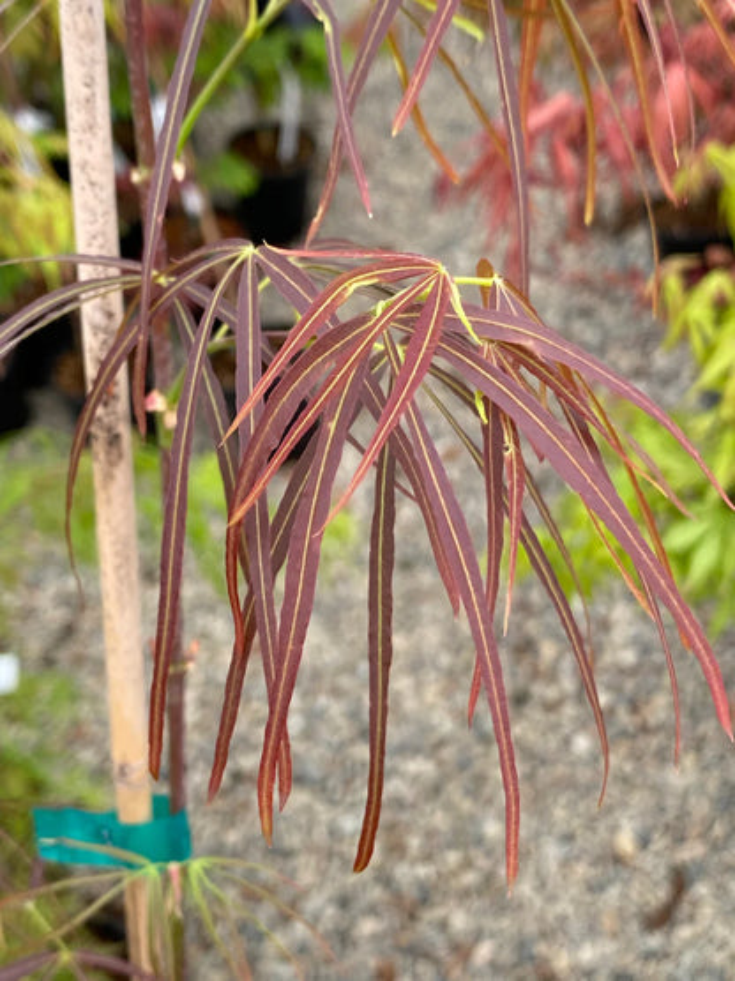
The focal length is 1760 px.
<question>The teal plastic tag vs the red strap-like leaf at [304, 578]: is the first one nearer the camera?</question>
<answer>no</answer>
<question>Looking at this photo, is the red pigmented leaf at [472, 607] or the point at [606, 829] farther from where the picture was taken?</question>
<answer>the point at [606, 829]</answer>
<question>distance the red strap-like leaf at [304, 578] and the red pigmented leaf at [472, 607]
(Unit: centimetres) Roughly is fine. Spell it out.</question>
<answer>three centimetres</answer>
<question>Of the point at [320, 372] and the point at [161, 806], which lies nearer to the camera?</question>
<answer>the point at [320, 372]</answer>
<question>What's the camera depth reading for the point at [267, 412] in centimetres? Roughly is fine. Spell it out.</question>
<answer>thirty-five centimetres</answer>
